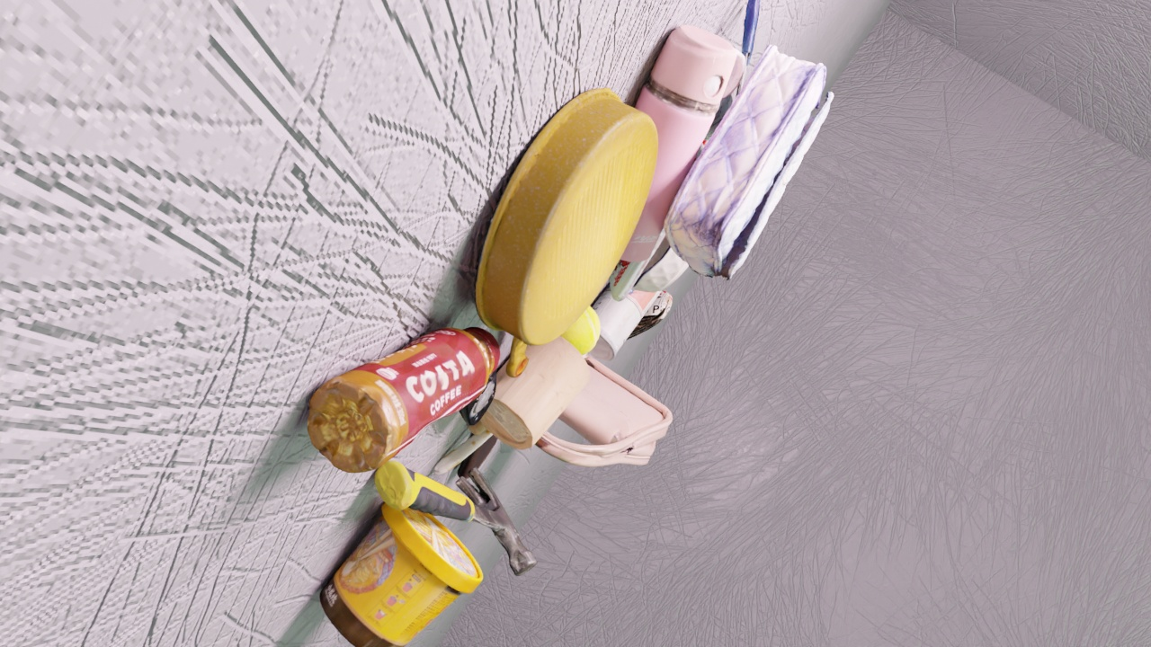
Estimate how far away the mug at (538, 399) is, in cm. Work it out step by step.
Edge pixels: (572, 345), (493, 435)
Physical size across the view ≈ 13.0 cm
Apparent size = √((572 − 493)² + (435 − 345)²) = 120 px
Focal length ≈ 830 px
Distance = focal length × physical size ÷ apparent size = 830 × 13.0 ÷ 120 = 89.9 cm
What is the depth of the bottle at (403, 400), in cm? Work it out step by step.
Edge pixels: (317, 450), (487, 331)
Physical size across the view ≈ 13.6 cm
Apparent size = √((487 − 317)² + (450 − 331)²) = 208 px
Distance = focal length × physical size ÷ apparent size = 830 × 13.6 ÷ 208 = 54.3 cm
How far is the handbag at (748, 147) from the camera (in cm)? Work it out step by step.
Edge pixels: (810, 61), (691, 269)
Physical size across the view ≈ 21.6 cm
Apparent size = √((810 − 691)² + (269 − 61)²) = 240 px
Distance = focal length × physical size ÷ apparent size = 830 × 21.6 ÷ 240 = 74.7 cm
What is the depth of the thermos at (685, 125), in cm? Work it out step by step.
Edge pixels: (730, 41), (621, 260)
Physical size across the view ≈ 21.3 cm
Apparent size = √((730 − 621)² + (260 − 41)²) = 245 px
Distance = focal length × physical size ÷ apparent size = 830 × 21.3 ÷ 245 = 72.2 cm
